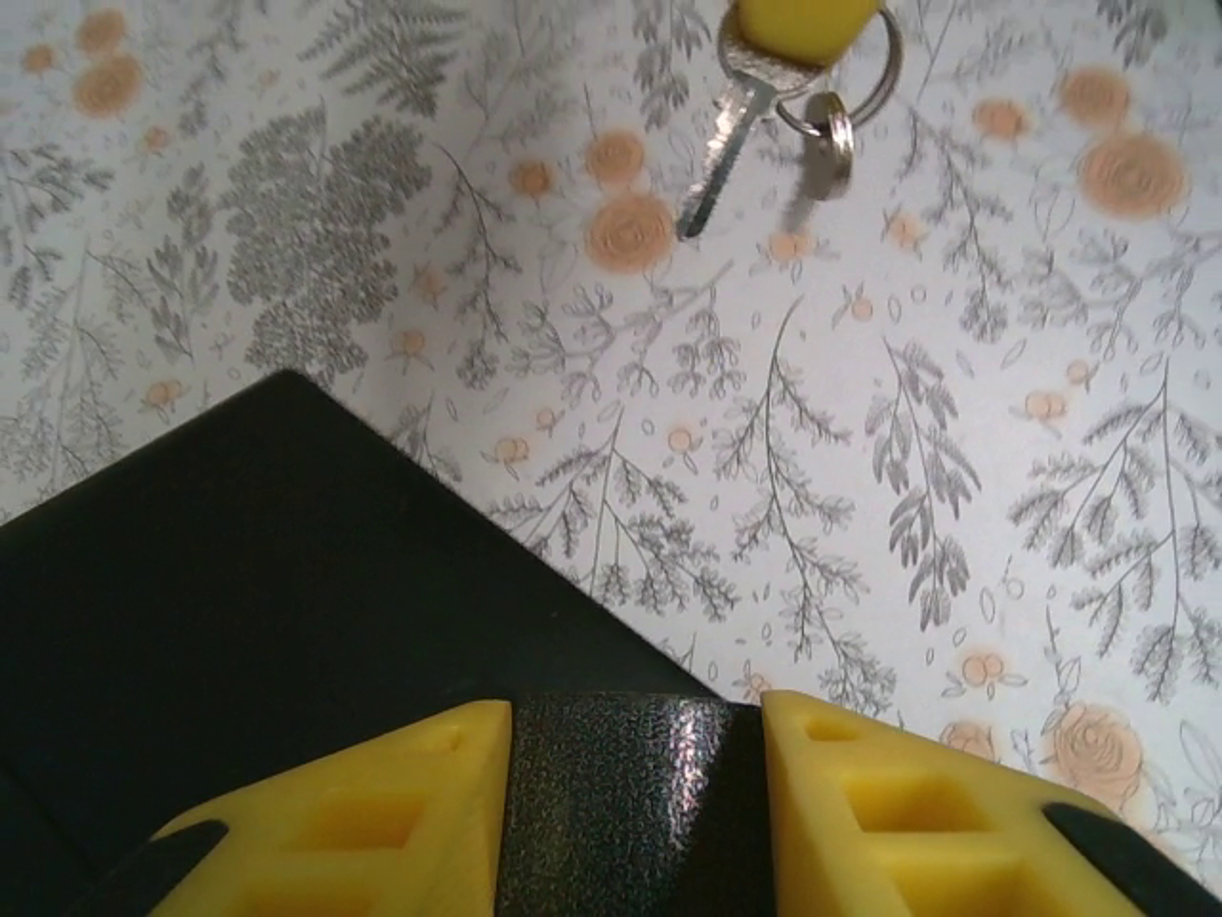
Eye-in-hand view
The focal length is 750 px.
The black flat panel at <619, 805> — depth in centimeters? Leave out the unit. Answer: 8.2
